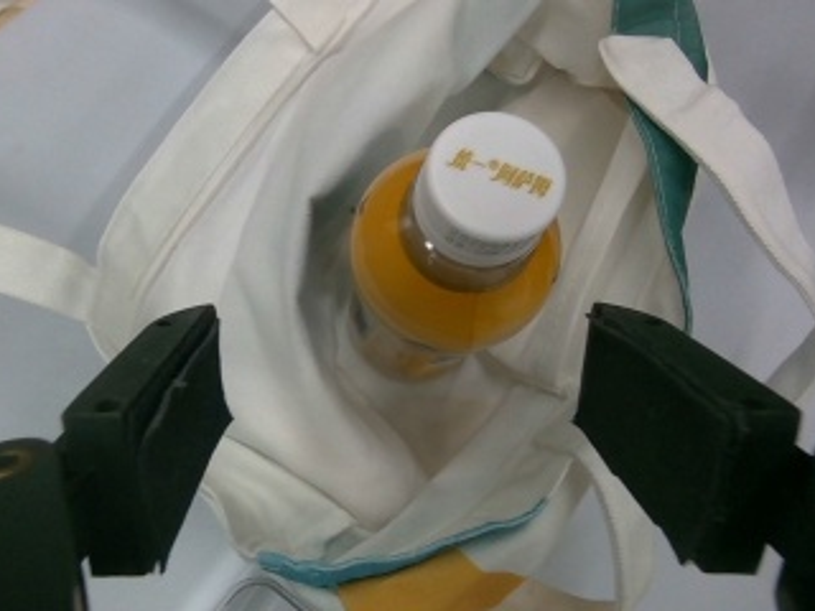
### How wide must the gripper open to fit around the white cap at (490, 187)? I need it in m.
0.03 m.

